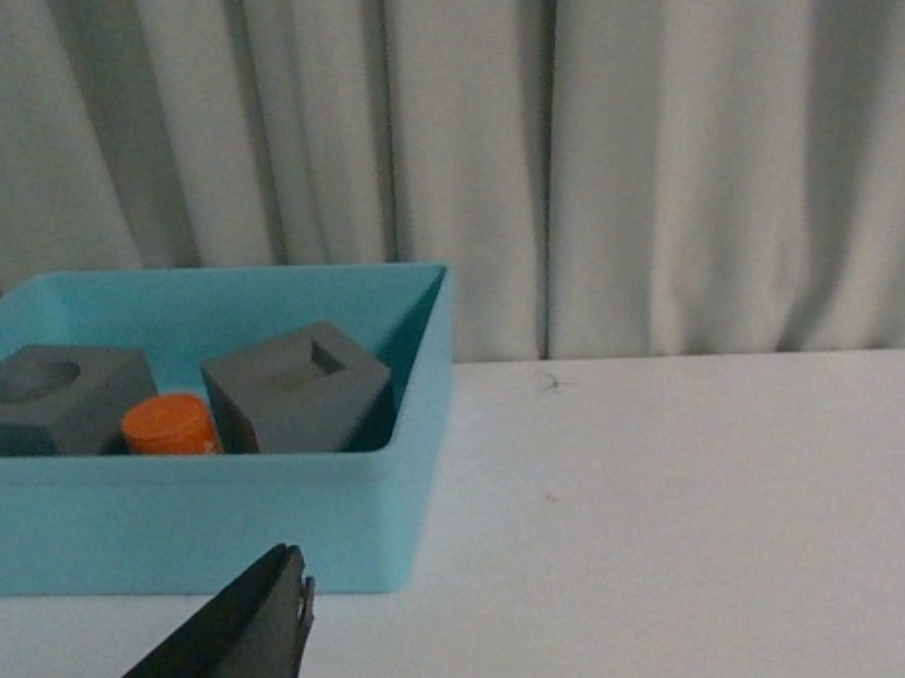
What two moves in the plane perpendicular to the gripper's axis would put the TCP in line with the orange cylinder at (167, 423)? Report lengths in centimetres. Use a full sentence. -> Aligning the claw with the orange cylinder at (167, 423) in the gripper frame takes 22.3 cm to the left and 18.7 cm down.
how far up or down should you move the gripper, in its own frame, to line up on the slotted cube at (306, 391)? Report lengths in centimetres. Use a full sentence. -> The TCP, moving up or down in gripper coordinates to center on the slotted cube at (306, 391), needs to go 18.2 cm down.
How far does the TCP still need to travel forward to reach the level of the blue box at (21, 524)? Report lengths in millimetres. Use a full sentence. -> The gripper's remaining advance to be level with the blue box at (21, 524) is 247 mm.
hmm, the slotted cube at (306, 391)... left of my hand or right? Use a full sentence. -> In this image, the slotted cube at (306, 391) sits on the gripper's left.
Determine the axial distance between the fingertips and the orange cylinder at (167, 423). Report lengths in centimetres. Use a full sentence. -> Moving straight along its axis, the tool tip reaches the level of the orange cylinder at (167, 423) after 30.8 cm.
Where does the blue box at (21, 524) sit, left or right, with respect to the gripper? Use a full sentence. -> The side of the gripper that the blue box at (21, 524) is on is the left.
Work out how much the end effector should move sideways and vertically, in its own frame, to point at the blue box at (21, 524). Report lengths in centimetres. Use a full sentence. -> Aligning the claw with the blue box at (21, 524) in the gripper frame takes 28.3 cm to the left and 21.1 cm down.
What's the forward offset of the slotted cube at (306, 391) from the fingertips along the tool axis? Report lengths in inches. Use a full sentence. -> The fingertips would come level with the slotted cube at (306, 391) after a forward move of 13.2 in.
